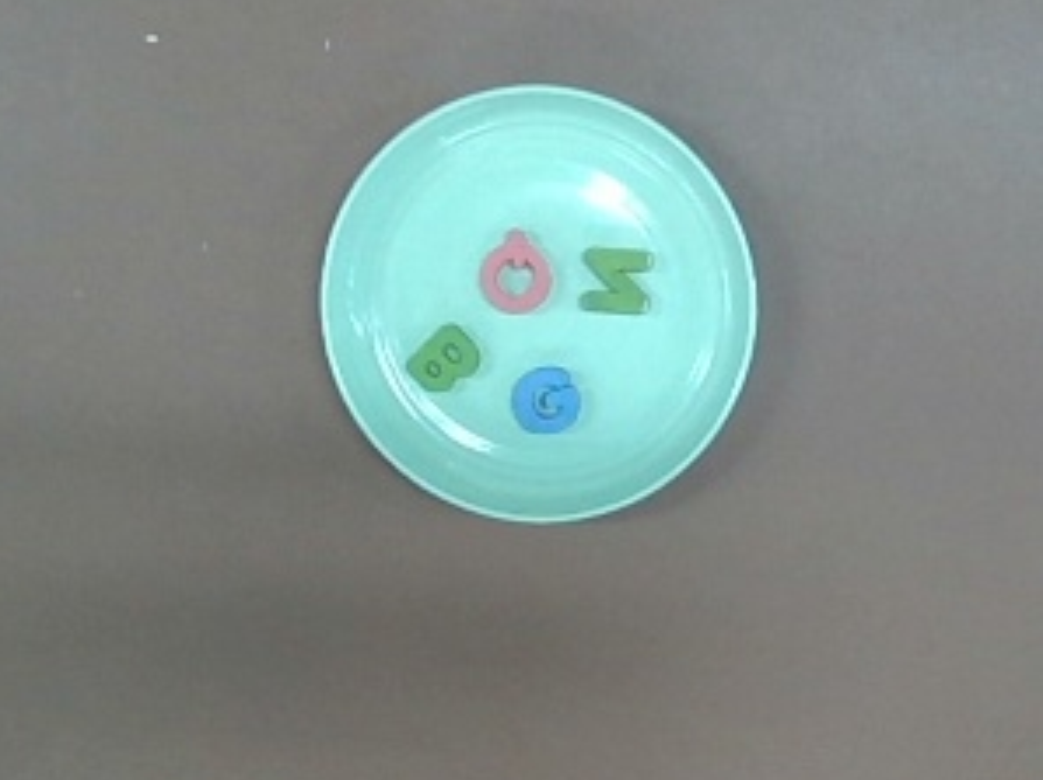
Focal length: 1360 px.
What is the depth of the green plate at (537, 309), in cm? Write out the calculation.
Actual span ≈ 19.8 cm
Edges: (537, 85), (537, 519)
Apparent span = 519 − 85 = 434 px
Depth = focal length × actual span / apparent span = 1360 × 19.8 / 434 = 62.0 cm
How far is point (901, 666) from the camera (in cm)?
66.4
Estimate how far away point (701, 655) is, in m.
0.67
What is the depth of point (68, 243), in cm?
63.8
